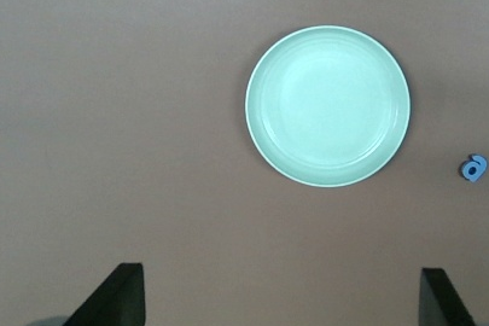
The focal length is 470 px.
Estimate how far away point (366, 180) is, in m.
0.61
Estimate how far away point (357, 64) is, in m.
0.58
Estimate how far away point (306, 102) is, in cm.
58.8
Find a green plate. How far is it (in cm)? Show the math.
Location: (326, 102)
Endpoints: (245, 106), (409, 106)
Apparent size = 409 - 245 = 164 px
Physical size: about 19.9 cm
Distance = focal length * physical size / apparent size = 470 * 19.9 / 164 = 57.0 cm
